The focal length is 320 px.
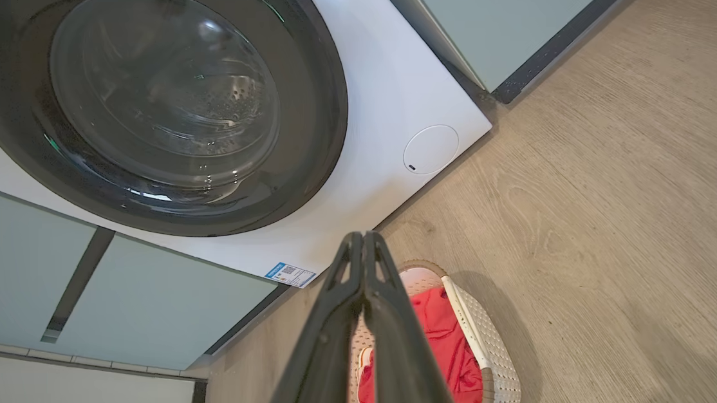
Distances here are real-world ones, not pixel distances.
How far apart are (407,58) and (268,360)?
846mm

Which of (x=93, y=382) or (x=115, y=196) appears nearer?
(x=115, y=196)

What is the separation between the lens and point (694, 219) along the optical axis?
0.366m

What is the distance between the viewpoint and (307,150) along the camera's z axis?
1.729ft

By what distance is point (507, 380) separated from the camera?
0.379m

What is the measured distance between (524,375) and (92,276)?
2.742ft

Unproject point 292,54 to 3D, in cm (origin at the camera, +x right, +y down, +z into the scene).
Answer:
(-8.9, -19.9, 42.0)

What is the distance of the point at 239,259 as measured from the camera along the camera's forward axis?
71.6cm

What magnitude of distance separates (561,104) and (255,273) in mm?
735

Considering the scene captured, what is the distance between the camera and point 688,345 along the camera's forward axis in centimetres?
33.0

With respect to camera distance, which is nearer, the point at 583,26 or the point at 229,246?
the point at 583,26

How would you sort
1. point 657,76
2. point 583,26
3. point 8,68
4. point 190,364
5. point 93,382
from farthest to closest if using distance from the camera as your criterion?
point 190,364 > point 93,382 > point 583,26 > point 657,76 > point 8,68

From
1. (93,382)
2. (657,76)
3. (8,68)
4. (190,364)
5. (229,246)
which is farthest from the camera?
(190,364)

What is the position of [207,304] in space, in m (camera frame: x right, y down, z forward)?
(-0.392, 0.266, 0.831)

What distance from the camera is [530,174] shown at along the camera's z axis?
0.551 meters

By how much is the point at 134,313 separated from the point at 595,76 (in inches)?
44.49

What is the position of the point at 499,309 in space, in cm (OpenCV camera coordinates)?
(21.8, 16.9, 49.8)

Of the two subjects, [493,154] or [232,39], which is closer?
[232,39]

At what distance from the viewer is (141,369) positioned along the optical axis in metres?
0.987

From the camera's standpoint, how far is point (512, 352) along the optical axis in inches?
18.10

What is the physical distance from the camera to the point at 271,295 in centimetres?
90.0

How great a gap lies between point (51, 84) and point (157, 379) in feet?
3.170

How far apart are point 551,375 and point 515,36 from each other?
514 mm
